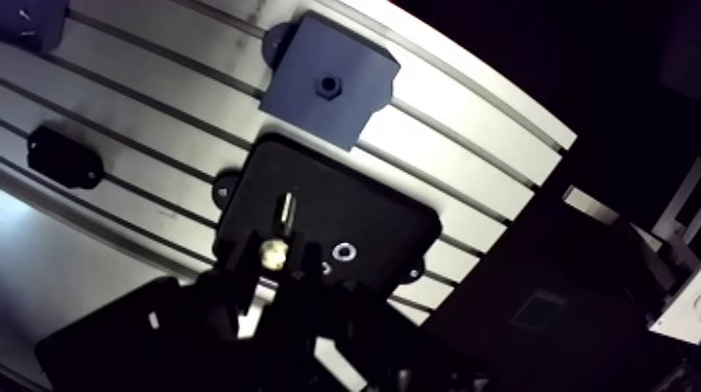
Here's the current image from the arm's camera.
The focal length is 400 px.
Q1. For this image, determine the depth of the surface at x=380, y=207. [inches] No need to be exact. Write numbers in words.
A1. sixteen inches

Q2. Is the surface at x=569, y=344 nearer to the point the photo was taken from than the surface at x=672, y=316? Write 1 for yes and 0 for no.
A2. 0

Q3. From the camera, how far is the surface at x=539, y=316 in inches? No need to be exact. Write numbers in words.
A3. seventy-eight inches

